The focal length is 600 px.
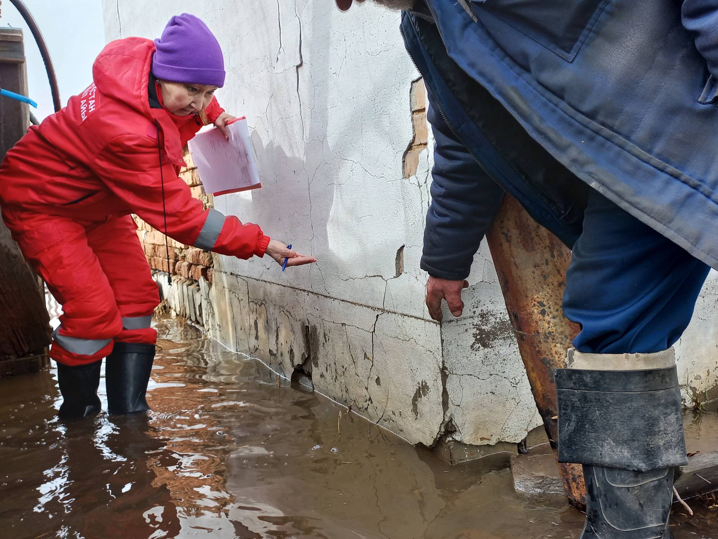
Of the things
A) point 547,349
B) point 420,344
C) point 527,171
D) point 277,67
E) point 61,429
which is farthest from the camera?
point 277,67

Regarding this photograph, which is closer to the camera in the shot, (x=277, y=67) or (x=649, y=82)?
(x=649, y=82)

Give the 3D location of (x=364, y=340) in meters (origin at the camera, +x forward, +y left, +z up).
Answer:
(2.28, -0.02, -0.27)

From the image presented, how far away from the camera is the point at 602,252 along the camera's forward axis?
2.85ft

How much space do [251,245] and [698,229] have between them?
65.3 inches

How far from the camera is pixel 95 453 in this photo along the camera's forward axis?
2.08 metres

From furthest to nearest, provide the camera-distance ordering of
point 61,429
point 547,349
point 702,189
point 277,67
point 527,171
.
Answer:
point 277,67
point 61,429
point 547,349
point 527,171
point 702,189

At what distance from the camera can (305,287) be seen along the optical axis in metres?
2.72

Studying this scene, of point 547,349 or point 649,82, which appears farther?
point 547,349

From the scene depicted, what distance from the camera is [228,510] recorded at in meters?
1.63

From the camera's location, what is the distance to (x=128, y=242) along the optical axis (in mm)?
2602

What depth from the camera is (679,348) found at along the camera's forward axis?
214cm

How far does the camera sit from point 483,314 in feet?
6.05

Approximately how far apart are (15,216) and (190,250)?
1990 millimetres

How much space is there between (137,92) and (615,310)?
1.82m

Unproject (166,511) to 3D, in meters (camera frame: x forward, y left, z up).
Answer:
(1.64, 0.52, -0.66)

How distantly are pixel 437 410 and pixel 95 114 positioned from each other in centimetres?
155

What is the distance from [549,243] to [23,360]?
9.80ft

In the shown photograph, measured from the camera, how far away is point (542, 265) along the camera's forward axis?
4.59 feet

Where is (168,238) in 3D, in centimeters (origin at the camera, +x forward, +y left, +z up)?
(489, 155, 25)

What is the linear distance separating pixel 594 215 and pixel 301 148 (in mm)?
1926

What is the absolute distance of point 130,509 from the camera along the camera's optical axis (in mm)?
1653

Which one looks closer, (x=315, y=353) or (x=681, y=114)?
(x=681, y=114)
